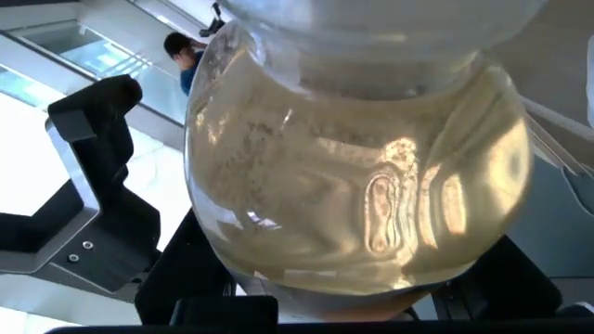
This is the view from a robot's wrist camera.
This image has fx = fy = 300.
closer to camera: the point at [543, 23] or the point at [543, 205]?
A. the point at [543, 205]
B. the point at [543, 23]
B
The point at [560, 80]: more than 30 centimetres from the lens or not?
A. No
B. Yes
B
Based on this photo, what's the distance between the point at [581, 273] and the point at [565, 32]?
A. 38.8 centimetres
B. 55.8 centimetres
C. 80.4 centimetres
C
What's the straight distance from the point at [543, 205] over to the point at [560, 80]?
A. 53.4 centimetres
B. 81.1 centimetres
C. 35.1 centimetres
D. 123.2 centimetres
B
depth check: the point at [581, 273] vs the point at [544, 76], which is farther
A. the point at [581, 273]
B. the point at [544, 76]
A
